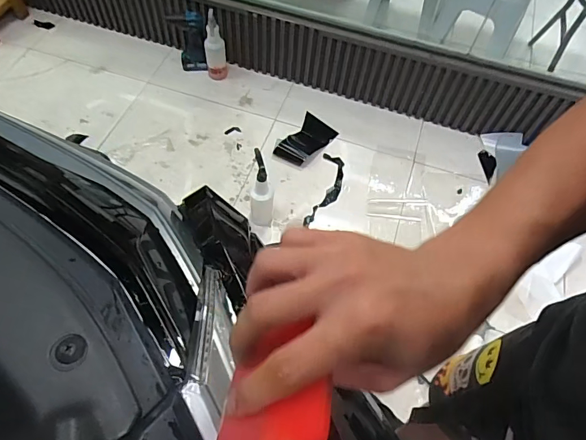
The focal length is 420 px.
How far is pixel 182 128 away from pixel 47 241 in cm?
148.4

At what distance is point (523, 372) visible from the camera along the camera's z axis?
406 millimetres

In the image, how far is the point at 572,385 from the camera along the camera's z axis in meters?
0.308

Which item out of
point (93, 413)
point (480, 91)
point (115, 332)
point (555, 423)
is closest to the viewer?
point (93, 413)

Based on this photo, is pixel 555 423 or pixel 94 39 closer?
pixel 555 423

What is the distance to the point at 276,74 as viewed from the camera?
76.27 inches

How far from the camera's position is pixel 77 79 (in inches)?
71.77

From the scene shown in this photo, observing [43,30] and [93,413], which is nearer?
[93,413]

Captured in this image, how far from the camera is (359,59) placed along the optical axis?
1661mm

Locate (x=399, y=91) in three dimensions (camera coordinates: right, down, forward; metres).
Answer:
(0.436, -0.525, 1.726)

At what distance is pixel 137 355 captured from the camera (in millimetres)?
261

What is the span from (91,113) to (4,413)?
5.686 ft

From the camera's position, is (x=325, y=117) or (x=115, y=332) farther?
(x=325, y=117)

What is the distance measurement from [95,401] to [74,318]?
59 mm

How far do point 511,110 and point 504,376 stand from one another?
142.8 cm

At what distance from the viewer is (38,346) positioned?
25.6cm

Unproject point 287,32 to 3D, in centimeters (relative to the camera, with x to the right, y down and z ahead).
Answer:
(-2.1, -75.3, 168.9)

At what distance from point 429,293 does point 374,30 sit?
1558 millimetres

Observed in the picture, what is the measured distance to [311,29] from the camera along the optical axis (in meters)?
1.628

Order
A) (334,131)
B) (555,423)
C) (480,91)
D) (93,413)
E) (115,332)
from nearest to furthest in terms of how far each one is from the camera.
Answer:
(93,413) → (115,332) → (555,423) → (480,91) → (334,131)

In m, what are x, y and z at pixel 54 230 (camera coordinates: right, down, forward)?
(-0.182, 0.008, 0.317)

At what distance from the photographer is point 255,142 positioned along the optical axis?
171.1 centimetres

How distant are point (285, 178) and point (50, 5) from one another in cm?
144.0
